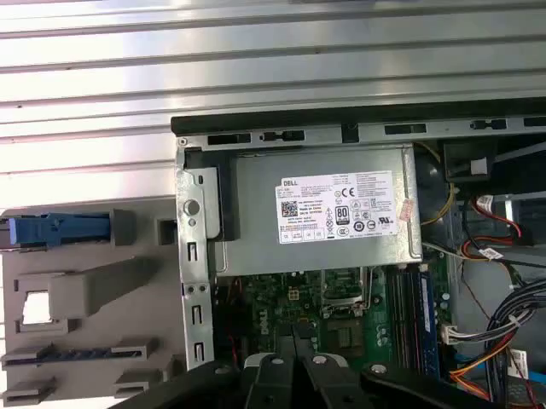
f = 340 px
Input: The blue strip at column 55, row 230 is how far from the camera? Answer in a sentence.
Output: Its depth is about 24.6 cm.
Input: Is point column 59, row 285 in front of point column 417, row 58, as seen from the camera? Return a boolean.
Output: True
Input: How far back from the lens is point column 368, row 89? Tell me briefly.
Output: Looks like 38.8 cm.
